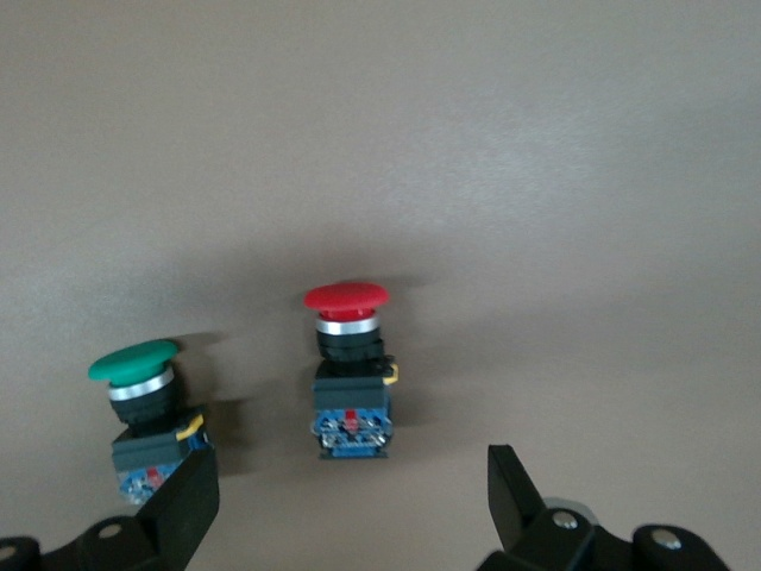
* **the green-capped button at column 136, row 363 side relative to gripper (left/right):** Left
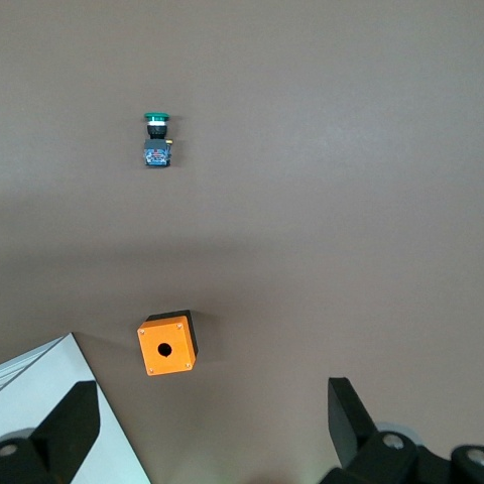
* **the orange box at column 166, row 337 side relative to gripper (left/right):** Left
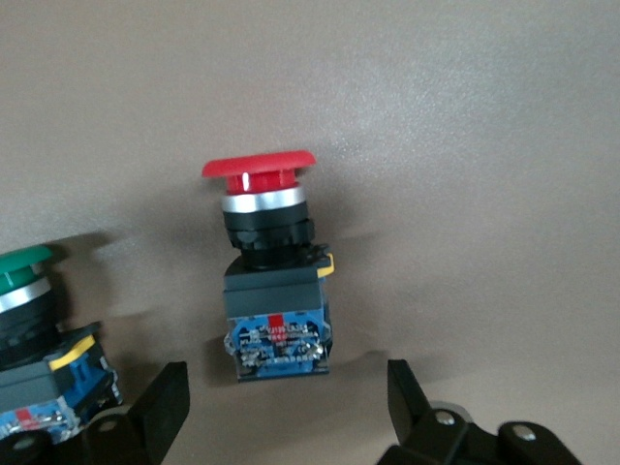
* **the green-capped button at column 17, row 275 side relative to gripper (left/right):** Left
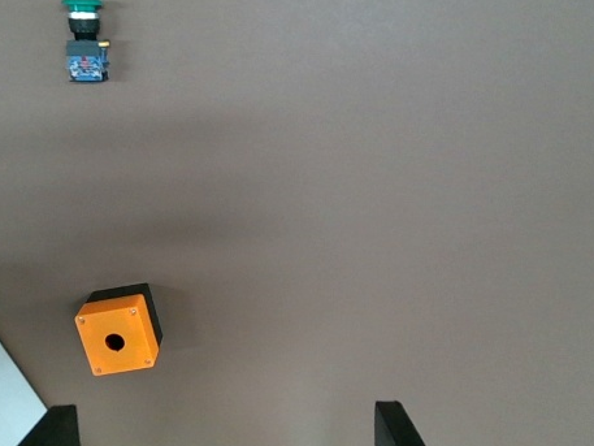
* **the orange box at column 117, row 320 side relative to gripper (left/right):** Left
